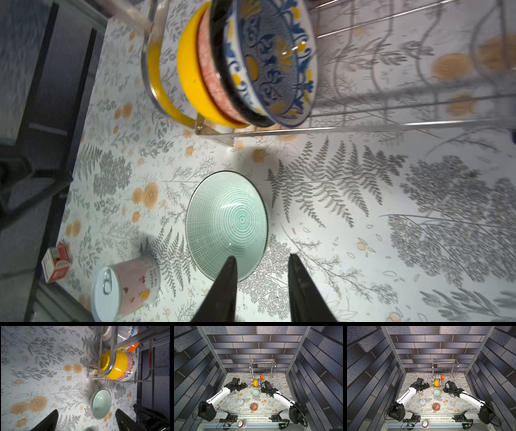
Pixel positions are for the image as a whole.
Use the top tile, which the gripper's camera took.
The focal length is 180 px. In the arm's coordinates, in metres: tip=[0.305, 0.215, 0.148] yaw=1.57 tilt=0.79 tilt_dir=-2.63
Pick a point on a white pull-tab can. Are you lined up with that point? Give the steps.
White pull-tab can: at (123, 287)
Spot straight below the gripper: (311, 231)
Gap right in the picture: about -0.260 m
Gap up in the picture: about -0.083 m
Picture right, in the arm's axes = (cos(yaw), sin(yaw)) = (cos(1.57), sin(1.57)) = (0.001, 1.000)
Picture up, in the arm's axes = (-sin(yaw), cos(yaw)) = (-1.000, 0.001)
Move = gap right * picture right + gap up * picture up = -0.260 * (0.001, 1.000) + (-0.083) * (-1.000, 0.001) = (0.083, -0.260) m
New position = tip + move = (0.305, 0.215) + (0.083, -0.260) = (0.388, -0.045) m
Distance to move = sqrt(0.083^2 + (-0.260)^2) = 0.273 m
Lined up (within 0.02 m)? 0.273 >= 0.02, so no
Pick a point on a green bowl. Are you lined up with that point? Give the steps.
Green bowl: at (225, 222)
Spot straight below the gripper: (311, 231)
Gap right in the picture: about -0.120 m
Gap up in the picture: about 0.004 m
Picture right, in the arm's axes = (cos(yaw), sin(yaw)) = (cos(1.57), sin(1.57)) = (0.001, 1.000)
Picture up, in the arm's axes = (-sin(yaw), cos(yaw)) = (-1.000, 0.001)
Move = gap right * picture right + gap up * picture up = -0.120 * (0.001, 1.000) + 0.004 * (-1.000, 0.001) = (-0.004, -0.120) m
New position = tip + move = (0.305, 0.215) + (-0.004, -0.120) = (0.301, 0.095) m
Distance to move = sqrt((-0.004)^2 + (-0.120)^2) = 0.120 m
Lined up (within 0.02 m)? 0.120 >= 0.02, so no
